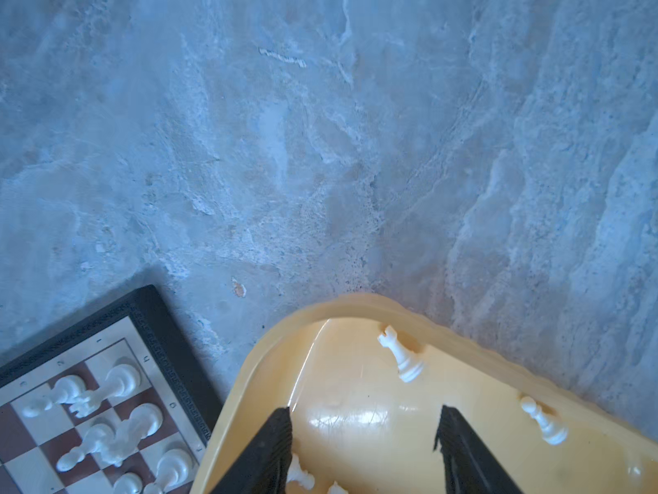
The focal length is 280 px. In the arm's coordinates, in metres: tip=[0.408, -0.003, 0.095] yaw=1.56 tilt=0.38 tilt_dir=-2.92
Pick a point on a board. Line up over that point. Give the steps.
Board: at (132, 333)
Spot straight below the gripper: (371, 343)
Error right in the image ≈ -0.143 m
Error up in the image ≈ 0.006 m
Image right, in the arm's axes = (cos(yaw), sin(yaw)) = (cos(1.56), sin(1.56)) = (0.011, 1.000)
Image up, in the arm's axes = (-sin(yaw), cos(yaw)) = (-1.000, 0.011)
Move = error right * image right + error up * image up = -0.143 * (0.011, 1.000) + 0.006 * (-1.000, 0.011) = (-0.008, -0.143) m
New position = tip + move = (0.408, -0.003) + (-0.008, -0.143) = (0.400, -0.146) m
Length of the move = sqrt((-0.008)^2 + (-0.143)^2) = 0.143 m
Already lined up (within 0.02 m)? 0.143 >= 0.02, so no
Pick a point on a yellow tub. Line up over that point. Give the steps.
Yellow tub: at (318, 367)
Spot straight below the gripper: (371, 343)
Error right in the image ≈ -0.033 m
Error up in the image ≈ -0.015 m
Image right, in the arm's axes = (cos(yaw), sin(yaw)) = (cos(1.56), sin(1.56)) = (0.011, 1.000)
Image up, in the arm's axes = (-sin(yaw), cos(yaw)) = (-1.000, 0.011)
Move = error right * image right + error up * image up = -0.033 * (0.011, 1.000) + (-0.015) * (-1.000, 0.011) = (0.015, -0.033) m
New position = tip + move = (0.408, -0.003) + (0.015, -0.033) = (0.423, -0.036) m
Length of the move = sqrt(0.015^2 + (-0.033)^2) = 0.036 m
Already lined up (within 0.02 m)? 0.036 >= 0.02, so no
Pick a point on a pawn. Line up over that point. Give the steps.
Pawn: at (554, 429)
Spot straight below the gripper: (371, 343)
Error right in the image ≈ 0.110 m
Error up in the image ≈ -0.047 m
Image right, in the arm's axes = (cos(yaw), sin(yaw)) = (cos(1.56), sin(1.56)) = (0.011, 1.000)
Image up, in the arm's axes = (-sin(yaw), cos(yaw)) = (-1.000, 0.011)
Move = error right * image right + error up * image up = 0.110 * (0.011, 1.000) + (-0.047) * (-1.000, 0.011) = (0.048, 0.109) m
New position = tip + move = (0.408, -0.003) + (0.048, 0.109) = (0.456, 0.106) m
Length of the move = sqrt(0.048^2 + 0.109^2) = 0.119 m
Already lined up (within 0.02 m)? 0.119 >= 0.02, so no
